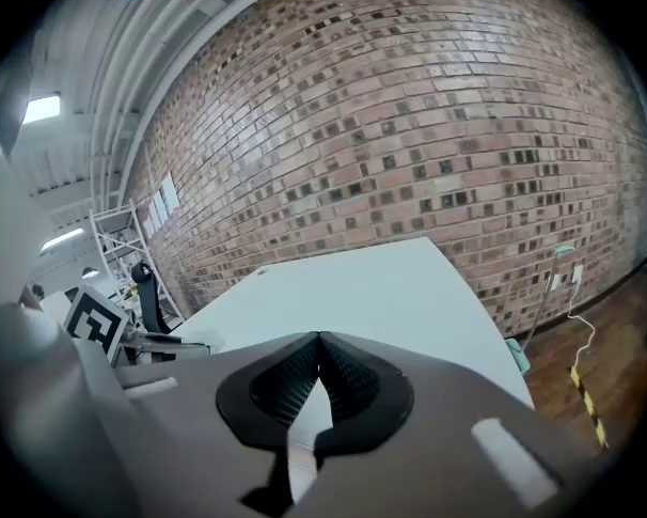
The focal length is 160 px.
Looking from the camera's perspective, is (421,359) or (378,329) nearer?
(421,359)

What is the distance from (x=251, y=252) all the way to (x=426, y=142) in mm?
941

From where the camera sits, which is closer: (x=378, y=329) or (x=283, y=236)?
(x=378, y=329)

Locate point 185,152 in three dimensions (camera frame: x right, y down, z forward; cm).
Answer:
(-91.5, -70.5, 73.6)

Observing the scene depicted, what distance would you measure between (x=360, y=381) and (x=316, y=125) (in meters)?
0.717

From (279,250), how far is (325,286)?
433mm

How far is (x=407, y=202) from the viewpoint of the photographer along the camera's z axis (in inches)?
20.61

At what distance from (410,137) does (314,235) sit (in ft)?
1.734

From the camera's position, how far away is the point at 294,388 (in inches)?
3.05

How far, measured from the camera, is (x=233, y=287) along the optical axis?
64.9 cm

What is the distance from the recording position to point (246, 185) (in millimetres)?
696

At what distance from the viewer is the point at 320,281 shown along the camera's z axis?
0.469m

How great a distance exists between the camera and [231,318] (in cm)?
40.6

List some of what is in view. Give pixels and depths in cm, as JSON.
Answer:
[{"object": "tabletop", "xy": [371, 295], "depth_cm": 33.3}]

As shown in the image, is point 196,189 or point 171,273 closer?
point 196,189

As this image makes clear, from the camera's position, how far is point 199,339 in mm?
341

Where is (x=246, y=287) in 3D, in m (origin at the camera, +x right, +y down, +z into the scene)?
(-0.311, 0.118, 0.604)

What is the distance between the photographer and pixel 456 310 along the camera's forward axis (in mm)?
210
